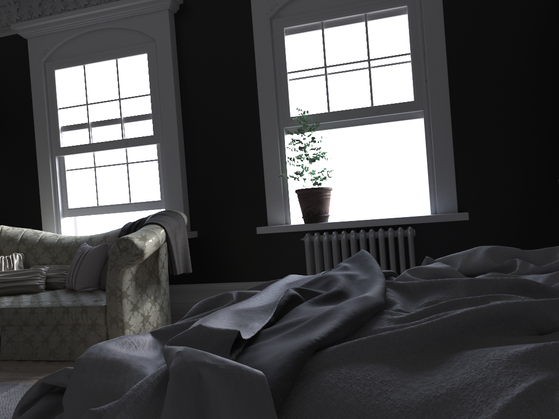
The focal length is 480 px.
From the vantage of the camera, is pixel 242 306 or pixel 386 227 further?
pixel 386 227

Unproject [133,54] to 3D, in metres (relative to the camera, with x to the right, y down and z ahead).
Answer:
(-1.62, -1.82, 5.36)

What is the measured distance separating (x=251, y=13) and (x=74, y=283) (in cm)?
325

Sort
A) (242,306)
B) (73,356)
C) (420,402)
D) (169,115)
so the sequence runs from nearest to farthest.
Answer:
(420,402)
(242,306)
(73,356)
(169,115)

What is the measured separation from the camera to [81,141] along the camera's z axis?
5.60 meters

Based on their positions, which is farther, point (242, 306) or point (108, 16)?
point (108, 16)

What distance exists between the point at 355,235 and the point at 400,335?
3461mm

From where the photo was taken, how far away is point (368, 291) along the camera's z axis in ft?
5.43

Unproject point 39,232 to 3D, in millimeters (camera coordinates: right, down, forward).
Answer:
(-2601, 141, 5248)

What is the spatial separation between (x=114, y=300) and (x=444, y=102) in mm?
3361

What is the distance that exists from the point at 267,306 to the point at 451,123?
3.56 m

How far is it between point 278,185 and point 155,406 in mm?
4079

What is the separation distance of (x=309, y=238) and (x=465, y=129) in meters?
1.80

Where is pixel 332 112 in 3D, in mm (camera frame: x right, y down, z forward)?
(527, -1055, 4791)

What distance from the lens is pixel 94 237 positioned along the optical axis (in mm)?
5015

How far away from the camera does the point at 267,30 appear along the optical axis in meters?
4.91

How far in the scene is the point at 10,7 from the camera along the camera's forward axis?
582 centimetres

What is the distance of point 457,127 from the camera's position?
4.59 m

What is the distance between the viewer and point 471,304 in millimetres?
1457

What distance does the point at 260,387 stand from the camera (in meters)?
0.87

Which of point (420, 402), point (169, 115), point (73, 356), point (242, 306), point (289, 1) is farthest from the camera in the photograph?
point (169, 115)

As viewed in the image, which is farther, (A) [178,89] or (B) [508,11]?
(A) [178,89]

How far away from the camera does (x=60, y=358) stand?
3793mm
